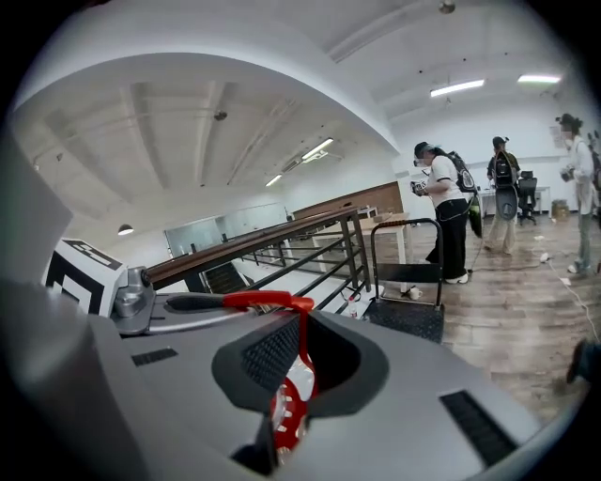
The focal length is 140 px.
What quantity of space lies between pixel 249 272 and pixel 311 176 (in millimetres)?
4551

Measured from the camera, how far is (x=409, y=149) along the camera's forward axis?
298.2 cm

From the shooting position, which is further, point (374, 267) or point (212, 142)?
point (212, 142)

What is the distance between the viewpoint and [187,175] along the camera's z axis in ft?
13.01

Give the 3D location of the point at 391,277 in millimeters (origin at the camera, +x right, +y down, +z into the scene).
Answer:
(674, 277, 970)

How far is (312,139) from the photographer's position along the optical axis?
3.84 m

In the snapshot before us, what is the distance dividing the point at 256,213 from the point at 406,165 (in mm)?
5828

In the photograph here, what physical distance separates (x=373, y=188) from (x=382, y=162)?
893 mm

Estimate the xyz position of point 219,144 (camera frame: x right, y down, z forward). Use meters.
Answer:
(-2.278, -2.656, 3.112)

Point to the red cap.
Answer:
(292,399)

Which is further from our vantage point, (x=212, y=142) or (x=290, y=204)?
(x=290, y=204)

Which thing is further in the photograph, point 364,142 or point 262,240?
point 364,142

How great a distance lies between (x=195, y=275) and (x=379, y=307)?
1.24m

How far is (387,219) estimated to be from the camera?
5.091 feet

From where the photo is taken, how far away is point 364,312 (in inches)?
40.73

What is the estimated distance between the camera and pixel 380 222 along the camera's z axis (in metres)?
1.49

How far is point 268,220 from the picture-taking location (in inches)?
251.26

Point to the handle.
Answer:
[272,300]

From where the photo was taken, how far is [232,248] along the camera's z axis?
1.845ft
